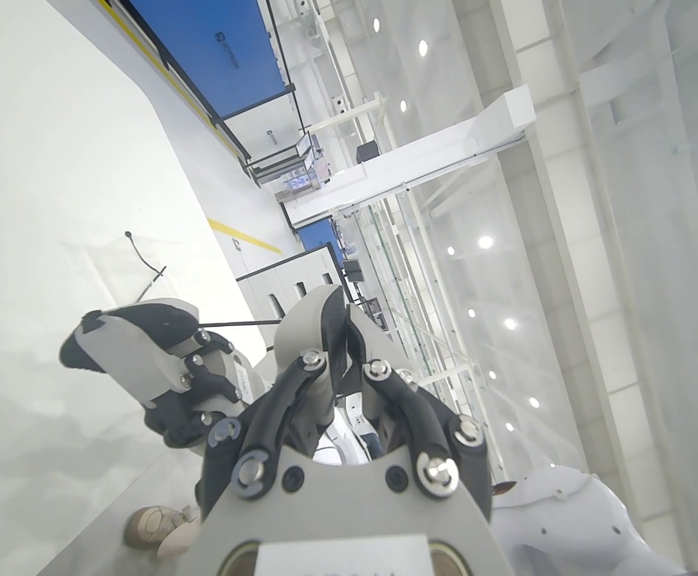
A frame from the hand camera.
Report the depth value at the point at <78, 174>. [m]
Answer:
0.26
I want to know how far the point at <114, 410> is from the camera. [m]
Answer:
0.21
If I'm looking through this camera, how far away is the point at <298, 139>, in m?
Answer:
3.19
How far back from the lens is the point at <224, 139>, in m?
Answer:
2.62
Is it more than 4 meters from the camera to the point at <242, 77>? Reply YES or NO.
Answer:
NO
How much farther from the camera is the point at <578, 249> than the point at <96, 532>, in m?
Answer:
1.87
